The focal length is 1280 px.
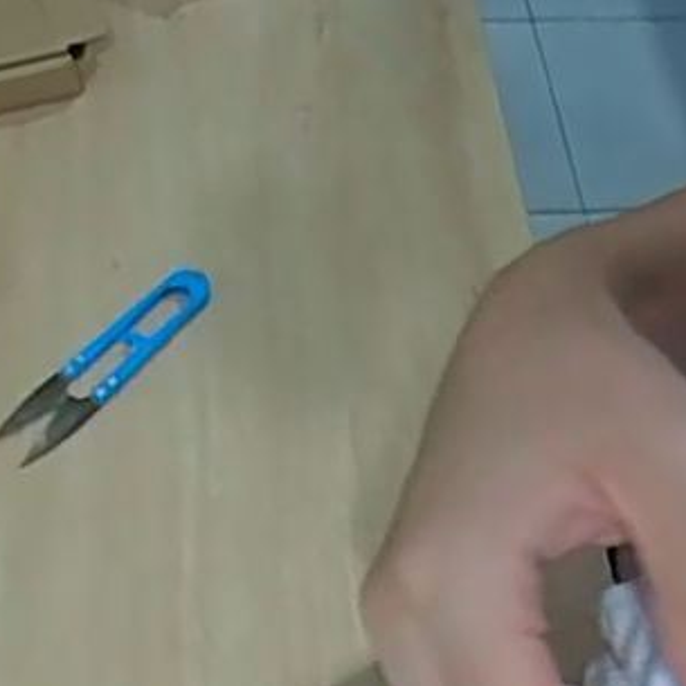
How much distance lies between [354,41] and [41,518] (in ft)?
1.109

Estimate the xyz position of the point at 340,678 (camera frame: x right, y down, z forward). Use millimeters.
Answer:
(-1, 127, 500)

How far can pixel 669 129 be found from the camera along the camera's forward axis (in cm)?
198.6

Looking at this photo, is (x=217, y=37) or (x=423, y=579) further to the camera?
(x=217, y=37)

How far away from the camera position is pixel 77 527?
0.540 metres

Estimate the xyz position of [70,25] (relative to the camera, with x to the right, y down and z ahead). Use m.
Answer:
(-0.147, -0.172, 0.684)

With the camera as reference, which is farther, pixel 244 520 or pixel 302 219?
pixel 302 219

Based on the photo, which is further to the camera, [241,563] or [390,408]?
[390,408]

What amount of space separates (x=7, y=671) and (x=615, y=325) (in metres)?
0.293

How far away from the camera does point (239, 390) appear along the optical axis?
585 mm

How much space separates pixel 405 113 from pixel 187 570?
0.936 feet

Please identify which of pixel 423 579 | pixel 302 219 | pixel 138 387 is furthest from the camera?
pixel 302 219

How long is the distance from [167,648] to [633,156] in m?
1.574

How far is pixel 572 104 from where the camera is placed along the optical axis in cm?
194.4

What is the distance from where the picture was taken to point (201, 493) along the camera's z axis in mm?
551

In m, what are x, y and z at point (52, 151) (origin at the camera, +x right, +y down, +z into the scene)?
(-0.153, -0.101, 0.668)

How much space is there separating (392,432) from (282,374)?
59 millimetres

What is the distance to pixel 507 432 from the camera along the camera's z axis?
31.4 cm

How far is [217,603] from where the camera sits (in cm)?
52.0

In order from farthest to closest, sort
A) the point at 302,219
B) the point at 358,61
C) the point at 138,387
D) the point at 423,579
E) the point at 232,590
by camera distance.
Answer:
1. the point at 358,61
2. the point at 302,219
3. the point at 138,387
4. the point at 232,590
5. the point at 423,579

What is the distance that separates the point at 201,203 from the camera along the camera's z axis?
2.134 feet

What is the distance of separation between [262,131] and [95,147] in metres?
0.088

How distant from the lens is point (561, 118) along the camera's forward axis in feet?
6.327
